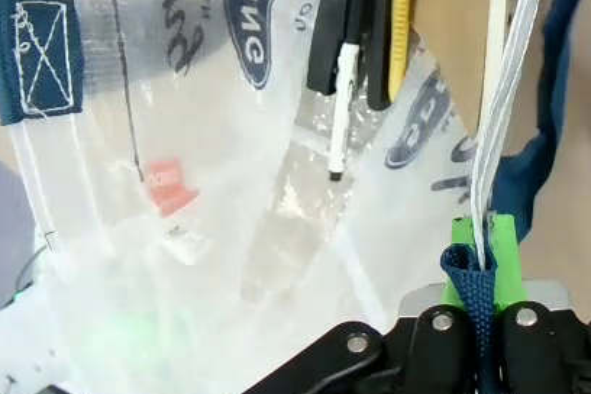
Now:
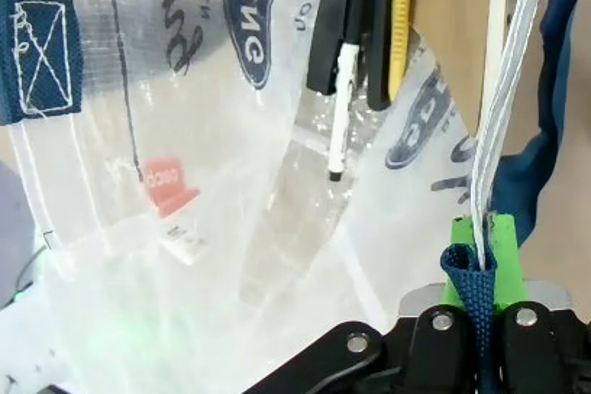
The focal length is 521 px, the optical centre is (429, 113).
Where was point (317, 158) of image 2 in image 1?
[318, 158]
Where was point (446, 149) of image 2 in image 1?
[446, 149]
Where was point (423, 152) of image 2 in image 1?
[423, 152]
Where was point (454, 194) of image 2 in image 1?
[454, 194]
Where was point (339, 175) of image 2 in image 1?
[339, 175]
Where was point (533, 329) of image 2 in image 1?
on the gripper
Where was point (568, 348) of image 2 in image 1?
on the gripper
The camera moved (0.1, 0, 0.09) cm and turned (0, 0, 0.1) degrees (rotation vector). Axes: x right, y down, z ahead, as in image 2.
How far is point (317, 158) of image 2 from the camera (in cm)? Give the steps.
Match in image 1: (318, 158)
Lens distortion: small
Without the rotation = (318, 158) rotated by (0, 0, -0.1) degrees = (318, 158)
Shift in x = 318 - 317 = 1 px, too small to triangulate
Estimated depth ≈ 36.2 cm
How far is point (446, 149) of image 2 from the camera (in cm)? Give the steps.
Match in image 1: (446, 149)
Lens distortion: small
Without the rotation = (446, 149) rotated by (0, 0, -0.1) degrees = (446, 149)
Shift in x = 446 - 446 = 0 px, too small to triangulate
Estimated depth ≈ 35.8 cm
